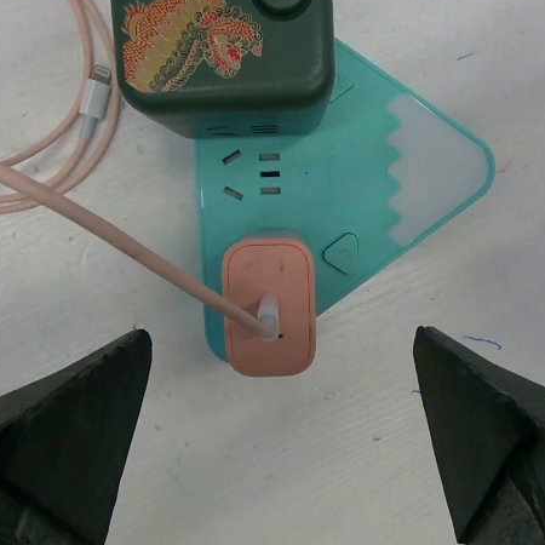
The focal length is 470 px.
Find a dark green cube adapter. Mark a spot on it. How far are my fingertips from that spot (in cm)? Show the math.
Where the fingertips would meet: at (283, 336), depth ~ 14.8 cm
Dark green cube adapter: at (224, 45), depth ~ 11.7 cm
Ahead = object depth - fingertip depth = 11.7 - 14.8 = -3.1 cm
Right of the fingertips ~ -1.3 cm
Down from the fingertips ~ -7.7 cm
Total distance = sqrt(ahead**2 + right**2 + down**2) = sqrt((-3.1)**2 + (-1.3)**2 + (-7.7)**2) = 8.4 cm
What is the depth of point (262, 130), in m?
0.156
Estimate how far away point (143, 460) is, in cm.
21.7
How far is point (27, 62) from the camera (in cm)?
18.6
